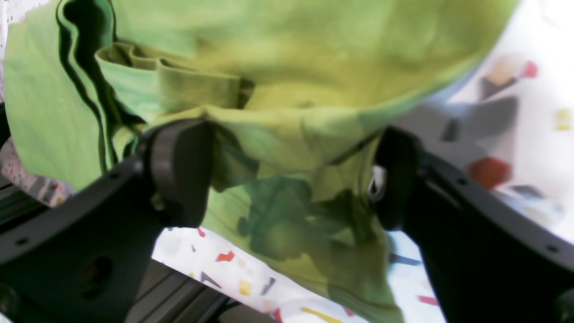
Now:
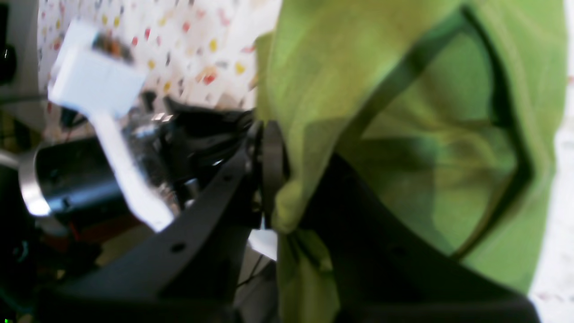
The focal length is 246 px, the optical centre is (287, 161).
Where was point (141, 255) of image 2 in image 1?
on the gripper
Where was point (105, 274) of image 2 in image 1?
on the gripper
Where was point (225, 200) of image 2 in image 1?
on the gripper
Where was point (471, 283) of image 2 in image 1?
on the gripper
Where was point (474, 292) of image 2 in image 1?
on the gripper
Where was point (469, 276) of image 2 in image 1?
on the gripper
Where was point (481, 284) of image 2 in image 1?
on the gripper
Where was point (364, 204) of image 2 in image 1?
on the gripper
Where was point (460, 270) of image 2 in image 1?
on the gripper
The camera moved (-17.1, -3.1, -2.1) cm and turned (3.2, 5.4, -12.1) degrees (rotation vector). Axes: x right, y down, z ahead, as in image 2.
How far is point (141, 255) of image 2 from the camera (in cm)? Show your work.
Match in image 1: it moves with the camera, so can't triangulate
Depth: about 5.6 cm
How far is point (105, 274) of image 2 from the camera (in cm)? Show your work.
Match in image 1: it moves with the camera, so can't triangulate
Depth: about 5.1 cm
